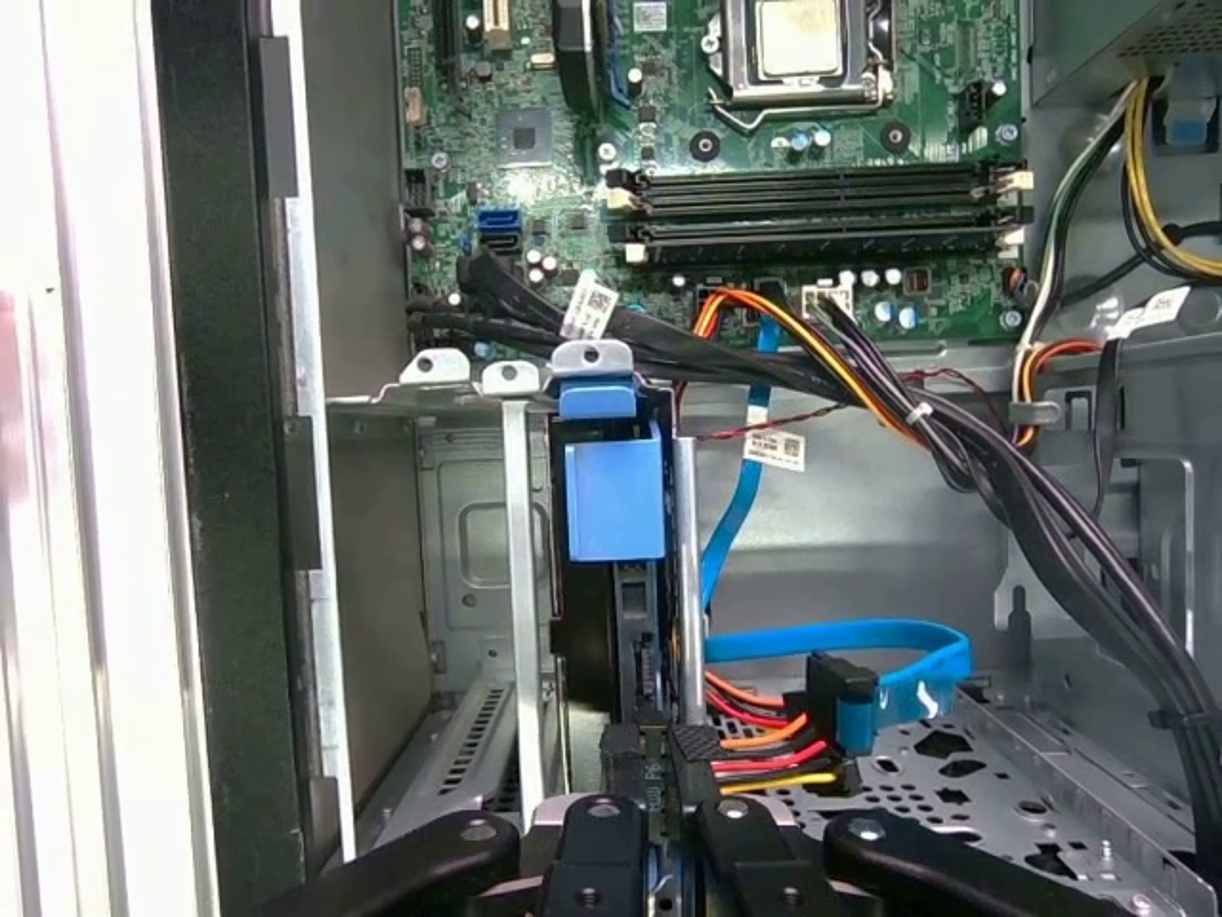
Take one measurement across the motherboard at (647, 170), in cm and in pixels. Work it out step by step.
True size ≈ 23.7 cm
Edges: (405, 170), (1024, 170)
Size in the image = 1024 - 405 = 619 px
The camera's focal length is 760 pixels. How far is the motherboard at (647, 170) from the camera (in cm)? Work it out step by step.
Distance from the camera = focal length * true size / size in the image = 760 * 23.7 / 619 = 29.1 cm
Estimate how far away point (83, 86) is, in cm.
32.3
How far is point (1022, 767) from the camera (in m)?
0.252
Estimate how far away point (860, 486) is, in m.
0.322
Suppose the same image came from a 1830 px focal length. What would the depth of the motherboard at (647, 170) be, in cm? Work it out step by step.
Distance from the camera = focal length * true size / size in the image = 1830 * 23.7 / 619 = 70.1 cm
